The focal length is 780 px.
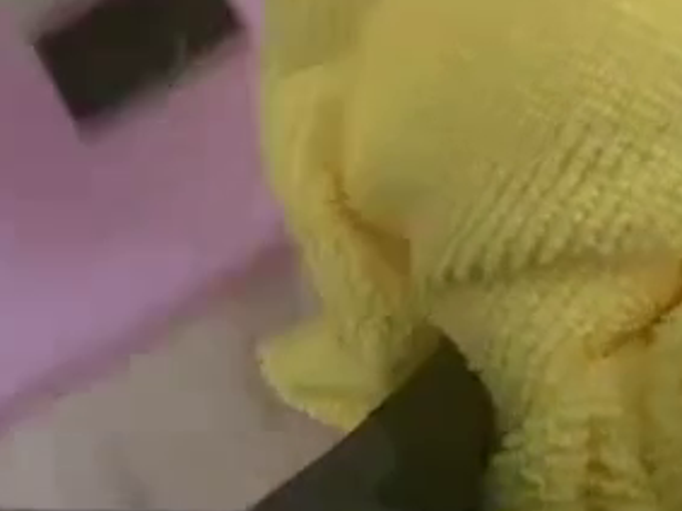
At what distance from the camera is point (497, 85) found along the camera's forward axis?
7.8 centimetres

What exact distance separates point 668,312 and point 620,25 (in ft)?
0.098

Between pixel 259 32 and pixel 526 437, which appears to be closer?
pixel 526 437

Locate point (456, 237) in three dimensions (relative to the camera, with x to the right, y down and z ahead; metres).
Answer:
(0.012, -0.002, 0.079)

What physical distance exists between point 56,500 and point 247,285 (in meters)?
0.060

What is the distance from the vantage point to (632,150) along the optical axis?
7.4 cm

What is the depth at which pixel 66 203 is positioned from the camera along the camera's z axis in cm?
18.0

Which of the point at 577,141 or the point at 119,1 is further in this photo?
the point at 119,1

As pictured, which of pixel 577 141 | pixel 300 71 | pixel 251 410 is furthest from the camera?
pixel 251 410

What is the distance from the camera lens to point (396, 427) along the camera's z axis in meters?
0.073

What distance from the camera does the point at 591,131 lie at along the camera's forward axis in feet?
0.242

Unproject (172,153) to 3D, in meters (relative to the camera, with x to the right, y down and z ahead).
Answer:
(-0.035, -0.022, 0.174)

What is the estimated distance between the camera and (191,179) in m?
0.172

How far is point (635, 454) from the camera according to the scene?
0.072 metres

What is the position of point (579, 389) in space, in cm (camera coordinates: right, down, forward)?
(2.3, 1.3, 7.4)

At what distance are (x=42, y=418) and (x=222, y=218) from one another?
0.057 m

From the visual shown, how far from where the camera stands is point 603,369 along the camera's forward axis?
7.4 cm

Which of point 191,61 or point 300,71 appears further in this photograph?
point 191,61

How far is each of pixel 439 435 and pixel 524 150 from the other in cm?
2.9

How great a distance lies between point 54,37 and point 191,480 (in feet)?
0.328

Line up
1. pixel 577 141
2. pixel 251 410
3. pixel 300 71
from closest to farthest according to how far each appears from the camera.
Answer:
pixel 577 141, pixel 300 71, pixel 251 410

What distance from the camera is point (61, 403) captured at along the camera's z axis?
178mm
